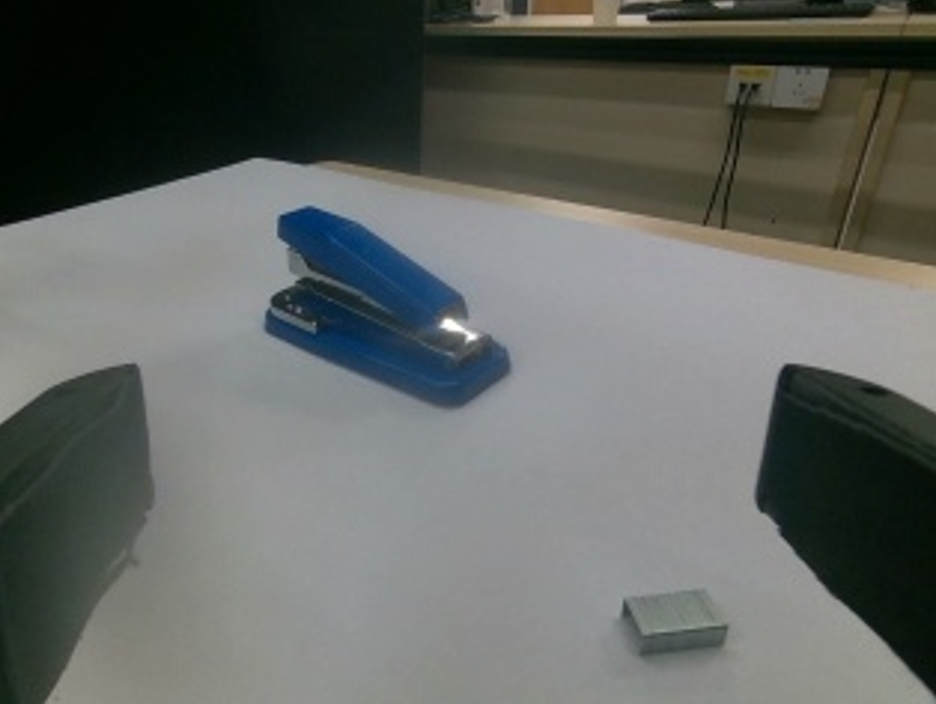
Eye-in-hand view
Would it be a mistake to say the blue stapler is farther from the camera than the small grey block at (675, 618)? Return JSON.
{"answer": "no"}
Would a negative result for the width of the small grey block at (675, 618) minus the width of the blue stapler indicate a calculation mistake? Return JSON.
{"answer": "no"}
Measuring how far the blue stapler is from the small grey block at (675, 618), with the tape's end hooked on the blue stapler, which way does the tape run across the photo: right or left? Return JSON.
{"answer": "right"}
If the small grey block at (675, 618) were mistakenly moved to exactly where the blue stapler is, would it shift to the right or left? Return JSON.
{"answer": "left"}
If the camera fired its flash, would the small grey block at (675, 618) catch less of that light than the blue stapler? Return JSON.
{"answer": "no"}
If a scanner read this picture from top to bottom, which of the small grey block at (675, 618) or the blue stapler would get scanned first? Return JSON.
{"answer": "the blue stapler"}
